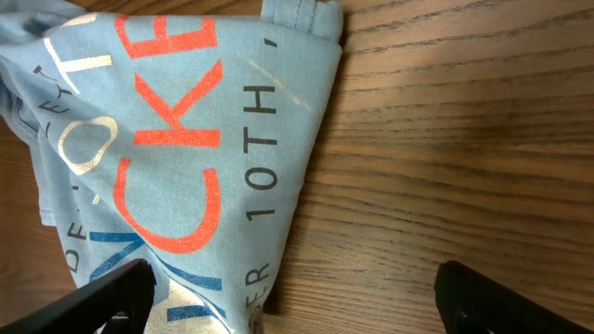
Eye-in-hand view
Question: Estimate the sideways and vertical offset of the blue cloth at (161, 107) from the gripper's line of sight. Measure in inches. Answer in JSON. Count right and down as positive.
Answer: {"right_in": -2.8, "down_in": -1.3}

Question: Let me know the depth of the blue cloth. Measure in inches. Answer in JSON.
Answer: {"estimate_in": 6.4}

